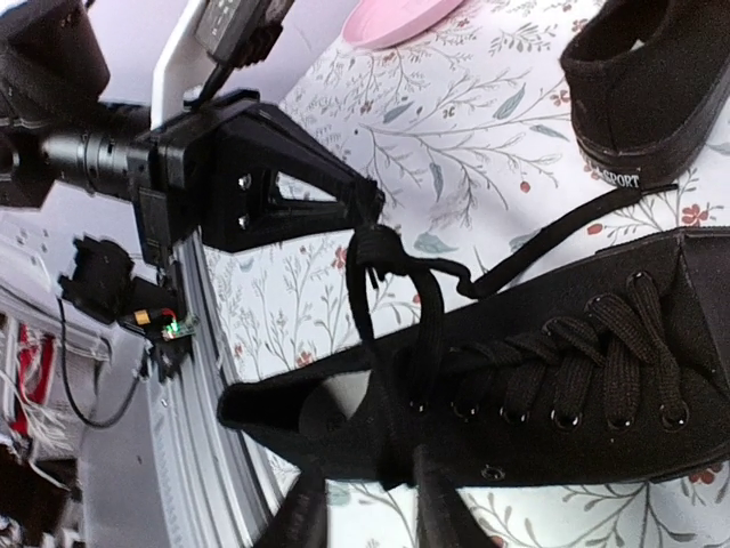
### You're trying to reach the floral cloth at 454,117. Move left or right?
Easy: right.

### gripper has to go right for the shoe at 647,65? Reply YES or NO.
YES.

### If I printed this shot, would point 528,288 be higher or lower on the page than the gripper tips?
In the shot, point 528,288 appears higher than the gripper tips.

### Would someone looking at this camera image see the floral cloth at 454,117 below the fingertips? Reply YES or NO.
NO.

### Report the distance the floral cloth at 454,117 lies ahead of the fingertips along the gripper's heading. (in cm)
Something like 22.0 centimetres.

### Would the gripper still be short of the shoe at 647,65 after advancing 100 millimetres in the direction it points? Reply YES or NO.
NO.

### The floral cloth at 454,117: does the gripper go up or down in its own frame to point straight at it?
Move up.

